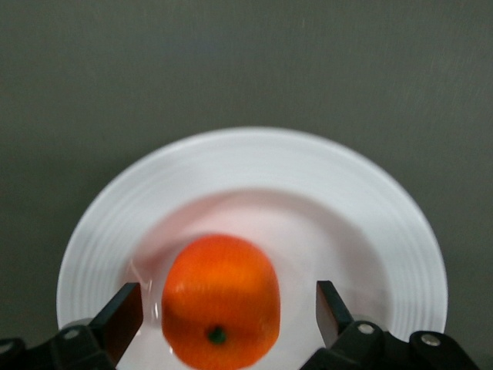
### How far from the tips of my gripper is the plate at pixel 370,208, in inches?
4 inches from the fingertips.

